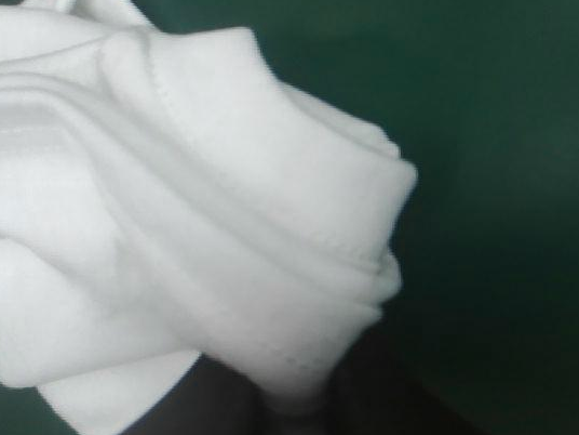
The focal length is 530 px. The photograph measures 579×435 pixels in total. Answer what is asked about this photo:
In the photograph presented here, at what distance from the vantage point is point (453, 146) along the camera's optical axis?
0.293ft

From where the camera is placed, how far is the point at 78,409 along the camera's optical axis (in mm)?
127

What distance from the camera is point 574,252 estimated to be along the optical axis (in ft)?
0.273

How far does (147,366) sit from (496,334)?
2.81 inches

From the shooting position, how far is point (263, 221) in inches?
3.39

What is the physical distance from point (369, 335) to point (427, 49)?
51mm

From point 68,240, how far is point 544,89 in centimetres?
8.6

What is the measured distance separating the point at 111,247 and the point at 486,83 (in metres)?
0.071

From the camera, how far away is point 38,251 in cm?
10.6

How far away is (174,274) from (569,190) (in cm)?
6.3

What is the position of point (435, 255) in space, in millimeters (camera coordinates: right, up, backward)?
(26, -7, -96)

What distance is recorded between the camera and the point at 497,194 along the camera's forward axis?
8.7 centimetres

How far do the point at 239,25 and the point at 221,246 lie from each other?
0.164 ft

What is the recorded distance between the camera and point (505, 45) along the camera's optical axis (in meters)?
0.081

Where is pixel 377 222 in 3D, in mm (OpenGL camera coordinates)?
(14, -1, -86)

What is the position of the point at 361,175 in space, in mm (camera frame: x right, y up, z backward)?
(12, 7, -86)

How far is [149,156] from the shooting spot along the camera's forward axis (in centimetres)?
9.0

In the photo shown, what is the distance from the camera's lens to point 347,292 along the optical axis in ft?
0.271
